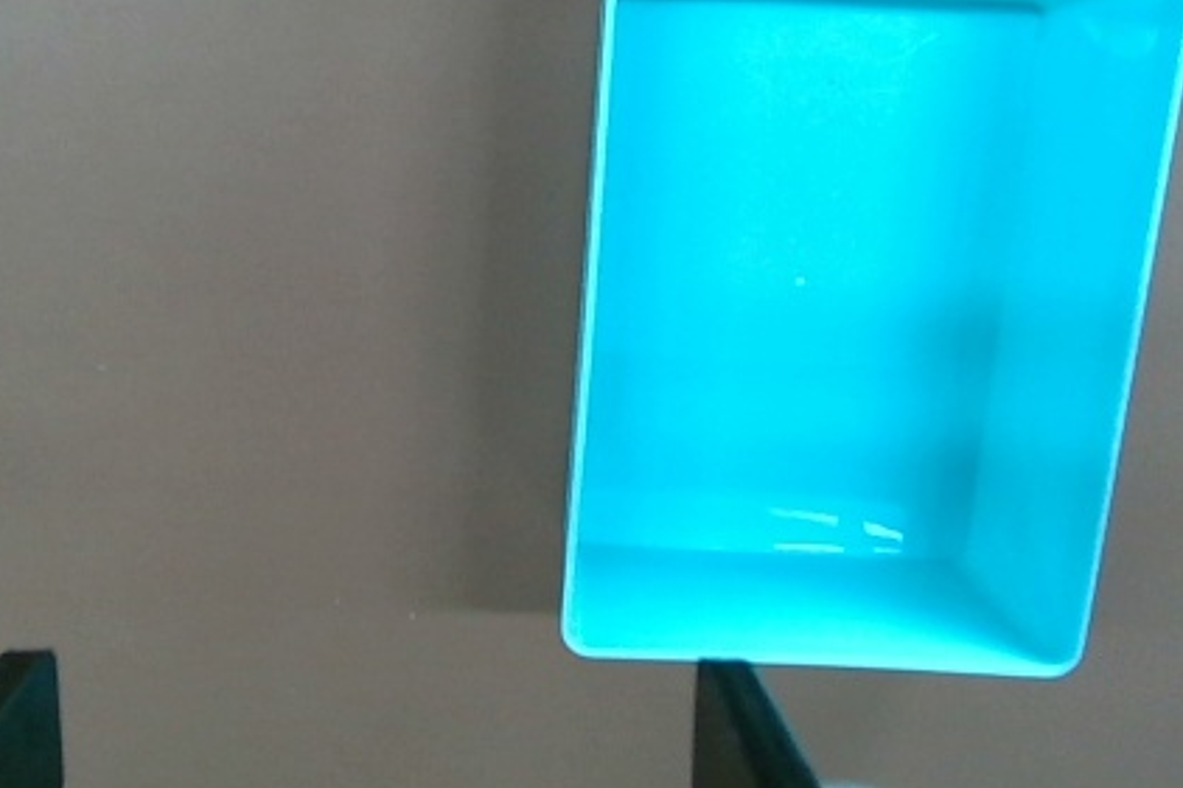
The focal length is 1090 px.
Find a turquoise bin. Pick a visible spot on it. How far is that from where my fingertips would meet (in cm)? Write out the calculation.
Where the fingertips would meet: pixel (386, 682), depth ≈ 16.4 cm
Turquoise bin: pixel (878, 186), depth ≈ 55.4 cm
Ahead = object depth − fingertip depth = 55.4 − 16.4 = 39.0 cm
Right of the fingertips ≈ 22.6 cm
Down from the fingertips ≈ -11.2 cm
Distance = √(ahead² + right² + down²) = √(39.0² + 22.6² + (-11.2)²) = 46.4 cm
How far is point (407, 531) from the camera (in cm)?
59.5
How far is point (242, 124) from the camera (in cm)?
55.7
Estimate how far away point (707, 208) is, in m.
0.558
